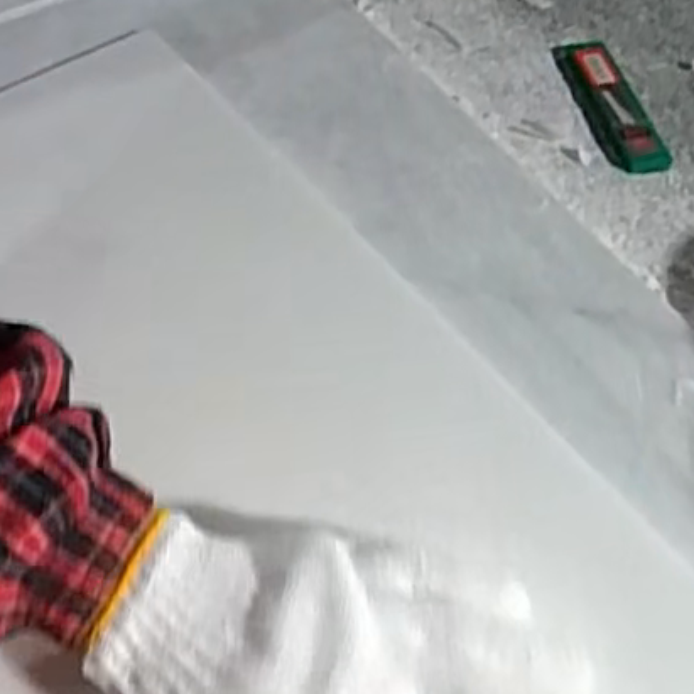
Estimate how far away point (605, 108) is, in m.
0.58
